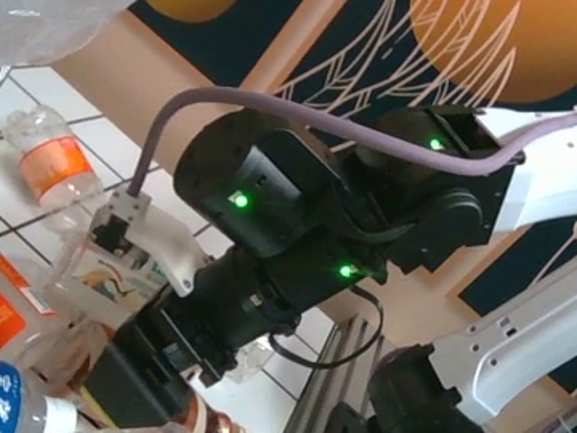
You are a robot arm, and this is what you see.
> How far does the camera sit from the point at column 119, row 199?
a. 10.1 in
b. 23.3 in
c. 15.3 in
c
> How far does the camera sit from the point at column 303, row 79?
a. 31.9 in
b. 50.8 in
a
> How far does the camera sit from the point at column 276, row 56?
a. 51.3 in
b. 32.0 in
b
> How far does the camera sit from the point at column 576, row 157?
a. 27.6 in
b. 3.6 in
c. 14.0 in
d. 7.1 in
c
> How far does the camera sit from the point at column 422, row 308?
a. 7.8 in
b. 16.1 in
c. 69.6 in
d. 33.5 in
d
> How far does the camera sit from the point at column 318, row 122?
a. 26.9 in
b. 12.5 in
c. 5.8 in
b
